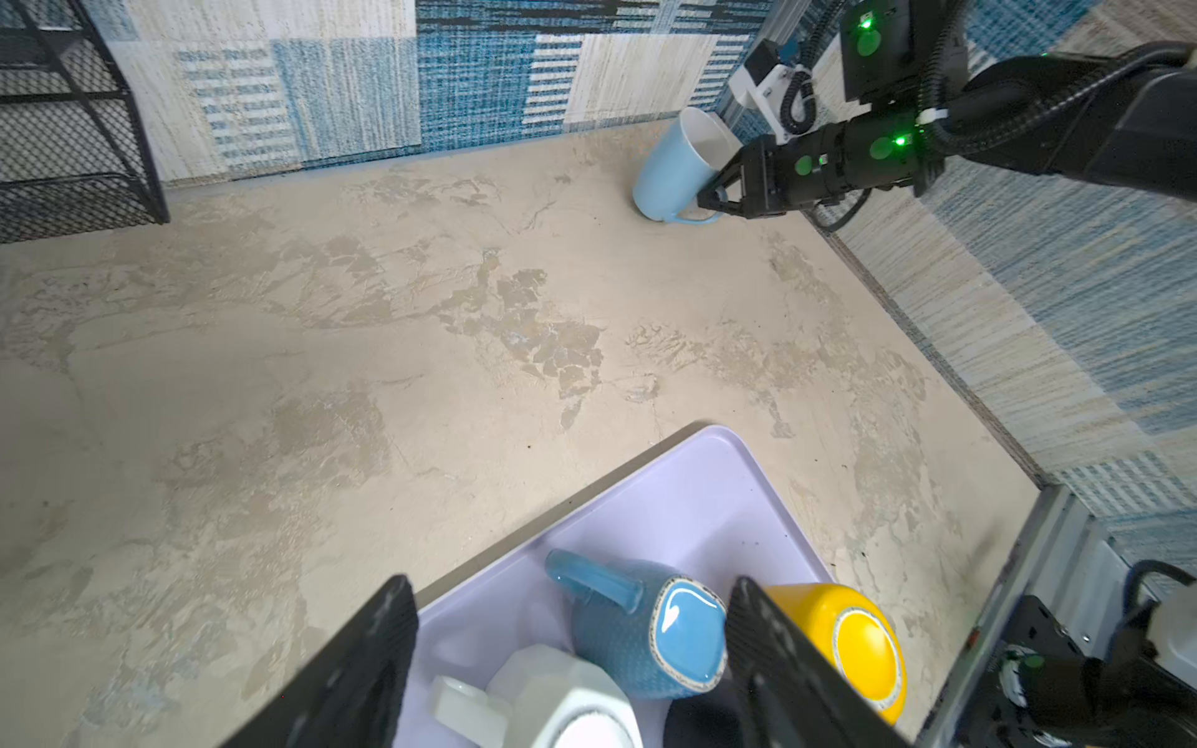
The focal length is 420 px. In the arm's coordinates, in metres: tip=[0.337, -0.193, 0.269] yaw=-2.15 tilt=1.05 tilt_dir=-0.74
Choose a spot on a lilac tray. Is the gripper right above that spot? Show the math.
Lilac tray: pixel (696, 512)
Spot straight below the gripper: (484, 627)
Error right in the image ≈ 0.180 m
Error up in the image ≈ 0.085 m
Image right, in the arm's axes = (cos(yaw), sin(yaw)) = (cos(-2.15), sin(-2.15)) = (-0.547, -0.837)
Image up, in the arm's axes = (-sin(yaw), cos(yaw)) = (0.837, -0.547)
Move = error right × image right + error up × image up = 0.180 × (-0.547, -0.837) + 0.085 × (0.837, -0.547) = (-0.027, -0.197) m
New position = tip + move = (0.337, -0.193) + (-0.027, -0.197) = (0.310, -0.390) m
Length of the move = √((-0.027)² + (-0.197)²) = 0.199 m
Lined up (within 0.02 m)? 0.199 ≥ 0.02, so no
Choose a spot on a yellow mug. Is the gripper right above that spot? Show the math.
Yellow mug: pixel (837, 616)
Spot straight below the gripper: (484, 627)
Error right in the image ≈ 0.218 m
Error up in the image ≈ 0.004 m
Image right, in the arm's axes = (cos(yaw), sin(yaw)) = (cos(-2.15), sin(-2.15)) = (-0.547, -0.837)
Image up, in the arm's axes = (-sin(yaw), cos(yaw)) = (0.837, -0.547)
Move = error right × image right + error up × image up = 0.218 × (-0.547, -0.837) + 0.004 × (0.837, -0.547) = (-0.116, -0.185) m
New position = tip + move = (0.337, -0.193) + (-0.116, -0.185) = (0.221, -0.378) m
Length of the move = √((-0.116)² + (-0.185)²) = 0.218 m
Lined up (within 0.02 m)? 0.218 ≥ 0.02, so no
